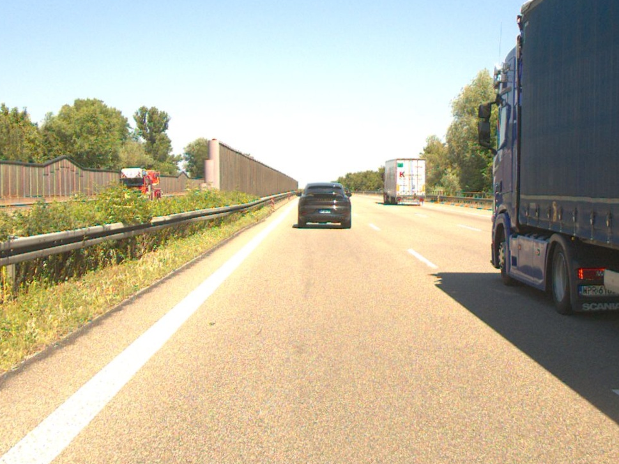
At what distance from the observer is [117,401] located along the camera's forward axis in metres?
7.35

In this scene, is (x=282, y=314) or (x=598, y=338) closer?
(x=598, y=338)

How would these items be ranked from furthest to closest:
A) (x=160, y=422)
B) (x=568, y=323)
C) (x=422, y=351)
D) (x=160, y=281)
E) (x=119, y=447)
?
1. (x=160, y=281)
2. (x=568, y=323)
3. (x=422, y=351)
4. (x=160, y=422)
5. (x=119, y=447)

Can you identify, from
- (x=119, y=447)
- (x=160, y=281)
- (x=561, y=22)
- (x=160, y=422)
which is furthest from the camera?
(x=160, y=281)

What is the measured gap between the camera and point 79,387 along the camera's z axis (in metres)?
7.87

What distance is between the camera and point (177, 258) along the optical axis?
67.1 ft

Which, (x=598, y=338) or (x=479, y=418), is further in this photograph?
(x=598, y=338)

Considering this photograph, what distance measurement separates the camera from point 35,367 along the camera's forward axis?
8.76 m

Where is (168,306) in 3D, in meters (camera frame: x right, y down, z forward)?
(-1.78, 0.89, 13.12)

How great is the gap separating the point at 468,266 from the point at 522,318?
26.3 ft

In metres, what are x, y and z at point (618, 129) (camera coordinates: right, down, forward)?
(3.16, -1.00, 10.47)

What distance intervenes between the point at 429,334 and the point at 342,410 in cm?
387

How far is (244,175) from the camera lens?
66.9 meters

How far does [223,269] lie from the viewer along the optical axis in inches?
741

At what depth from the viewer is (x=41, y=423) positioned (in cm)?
673

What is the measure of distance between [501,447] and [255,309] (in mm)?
6975

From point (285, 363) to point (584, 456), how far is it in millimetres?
3595

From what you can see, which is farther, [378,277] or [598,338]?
[378,277]

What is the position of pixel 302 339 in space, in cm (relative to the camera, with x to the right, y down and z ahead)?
(-7, 103, 1043)

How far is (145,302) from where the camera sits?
1357 centimetres

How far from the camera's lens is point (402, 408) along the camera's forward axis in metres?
7.22

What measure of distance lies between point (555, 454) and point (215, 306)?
7.67 m

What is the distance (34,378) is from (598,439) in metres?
4.35
